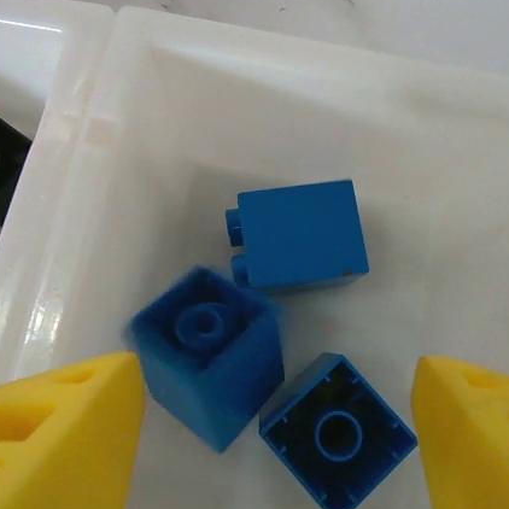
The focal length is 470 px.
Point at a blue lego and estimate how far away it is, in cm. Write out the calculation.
Pixel: (329, 427)
Opposite edges: (292, 473), (378, 395)
Apparent size = sqrt((378 - 292)^2 + (473 - 395)^2) = 116 px
True size ≈ 3.1 cm
Distance = focal length * true size / apparent size = 470 * 3.1 / 116 = 12.6 cm
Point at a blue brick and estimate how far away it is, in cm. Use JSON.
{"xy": [206, 339], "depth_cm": 12.9}
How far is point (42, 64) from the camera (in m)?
0.135
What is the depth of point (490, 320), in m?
0.125
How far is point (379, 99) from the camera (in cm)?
12.0
